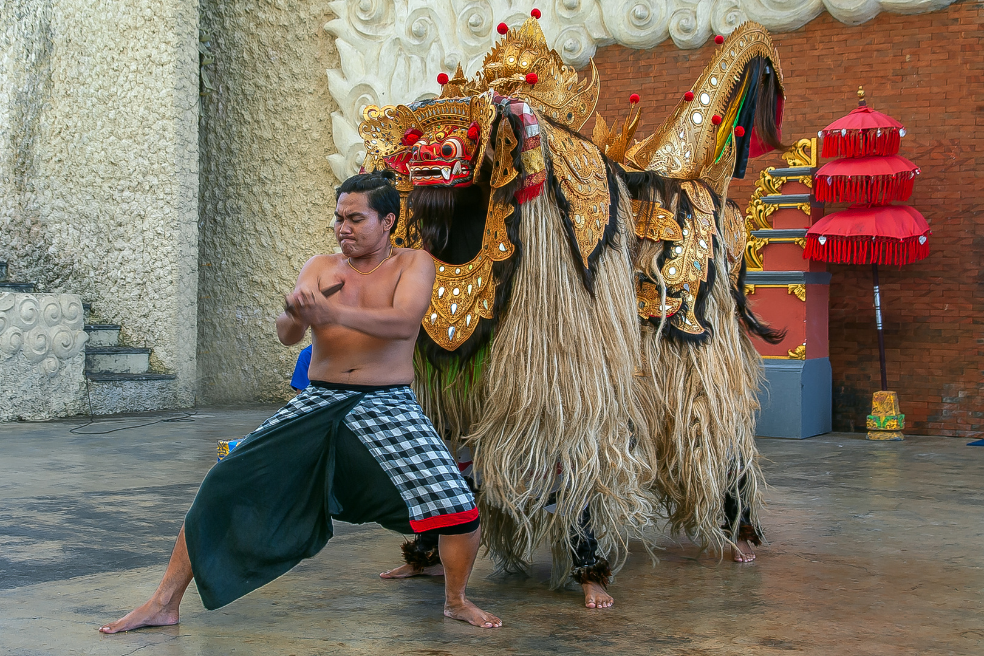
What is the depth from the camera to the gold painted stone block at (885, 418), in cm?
680.5
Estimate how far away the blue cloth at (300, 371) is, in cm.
432.0
